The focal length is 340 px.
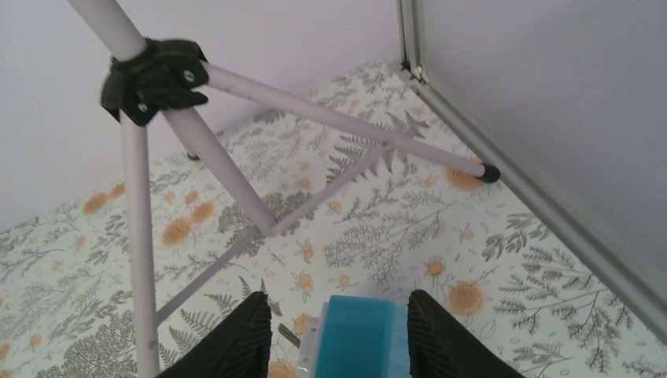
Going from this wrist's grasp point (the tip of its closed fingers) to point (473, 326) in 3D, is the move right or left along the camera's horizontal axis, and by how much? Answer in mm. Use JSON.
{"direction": "right", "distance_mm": 117}

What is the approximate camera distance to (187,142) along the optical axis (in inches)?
9.26

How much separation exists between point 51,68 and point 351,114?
374mm

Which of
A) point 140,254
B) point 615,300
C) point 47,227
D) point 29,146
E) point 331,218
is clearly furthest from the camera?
point 47,227

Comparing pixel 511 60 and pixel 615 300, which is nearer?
pixel 615 300

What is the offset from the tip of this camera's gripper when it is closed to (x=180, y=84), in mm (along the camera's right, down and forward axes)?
(-91, -96, 99)

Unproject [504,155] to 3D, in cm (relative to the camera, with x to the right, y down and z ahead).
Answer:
(19.1, -4.1, 37.8)

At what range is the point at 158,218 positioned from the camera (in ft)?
1.503

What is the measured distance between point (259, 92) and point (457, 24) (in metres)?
0.283

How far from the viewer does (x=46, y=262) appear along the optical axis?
460 mm

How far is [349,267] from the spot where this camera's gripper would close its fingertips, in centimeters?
25.7

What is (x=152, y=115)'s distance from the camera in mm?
196

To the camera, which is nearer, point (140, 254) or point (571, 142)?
point (140, 254)

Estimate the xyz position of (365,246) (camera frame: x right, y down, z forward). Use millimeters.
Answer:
(32, 57, 358)

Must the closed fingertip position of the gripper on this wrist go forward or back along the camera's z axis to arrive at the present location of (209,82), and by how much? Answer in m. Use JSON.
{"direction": "forward", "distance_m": 0.107}

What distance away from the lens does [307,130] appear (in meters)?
0.491

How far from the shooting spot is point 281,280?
0.358m

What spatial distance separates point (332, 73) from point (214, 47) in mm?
182

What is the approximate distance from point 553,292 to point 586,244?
57mm

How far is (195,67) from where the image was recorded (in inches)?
7.66

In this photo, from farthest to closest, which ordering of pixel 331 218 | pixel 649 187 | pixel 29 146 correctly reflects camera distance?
pixel 29 146 > pixel 331 218 > pixel 649 187

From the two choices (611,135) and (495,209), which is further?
(495,209)

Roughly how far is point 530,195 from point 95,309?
50.5 cm

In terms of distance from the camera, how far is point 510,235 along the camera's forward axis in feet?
1.072

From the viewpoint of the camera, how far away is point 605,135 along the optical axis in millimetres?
261

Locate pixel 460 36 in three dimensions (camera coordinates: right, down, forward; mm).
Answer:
(146, -181, 390)

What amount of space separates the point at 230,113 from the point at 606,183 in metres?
0.472
